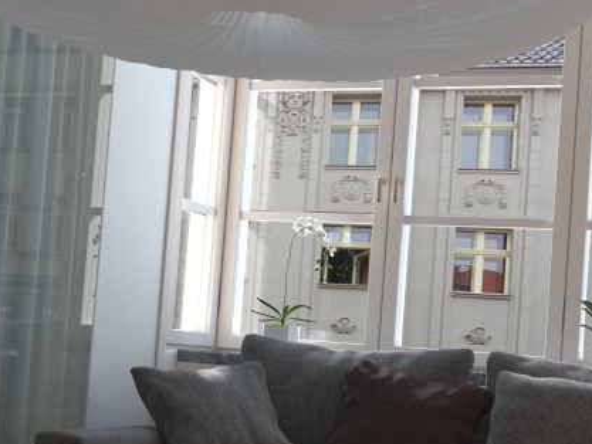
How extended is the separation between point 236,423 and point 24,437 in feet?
2.15

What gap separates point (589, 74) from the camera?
15.2 feet

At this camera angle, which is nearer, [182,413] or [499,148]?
[182,413]

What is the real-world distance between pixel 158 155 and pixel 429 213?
5932 cm

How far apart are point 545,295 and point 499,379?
189 ft

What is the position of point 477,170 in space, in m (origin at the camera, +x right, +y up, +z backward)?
(8.96, 2.49, -62.56)

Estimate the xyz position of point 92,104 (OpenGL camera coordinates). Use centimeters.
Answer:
(-67, 39, -415)

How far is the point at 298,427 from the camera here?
4.07 meters

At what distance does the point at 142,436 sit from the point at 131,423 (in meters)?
0.67

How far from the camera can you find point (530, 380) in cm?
384

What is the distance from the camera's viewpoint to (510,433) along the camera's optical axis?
3.73m

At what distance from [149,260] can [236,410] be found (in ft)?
2.69

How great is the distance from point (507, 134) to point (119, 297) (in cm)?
5893

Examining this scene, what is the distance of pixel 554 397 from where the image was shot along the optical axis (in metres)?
3.76

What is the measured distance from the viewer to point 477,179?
62546 millimetres

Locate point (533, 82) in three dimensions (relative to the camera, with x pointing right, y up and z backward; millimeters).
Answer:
(876, 512, -4712)

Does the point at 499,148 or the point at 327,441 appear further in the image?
the point at 499,148

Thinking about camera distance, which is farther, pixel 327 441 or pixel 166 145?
pixel 166 145

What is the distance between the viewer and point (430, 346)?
62.5m

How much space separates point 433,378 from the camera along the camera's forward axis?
4049 millimetres

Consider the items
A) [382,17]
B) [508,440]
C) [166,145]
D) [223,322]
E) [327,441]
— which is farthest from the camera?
[223,322]

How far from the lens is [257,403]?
13.3 ft

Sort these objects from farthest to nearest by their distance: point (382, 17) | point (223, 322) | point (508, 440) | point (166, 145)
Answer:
point (223, 322)
point (166, 145)
point (508, 440)
point (382, 17)
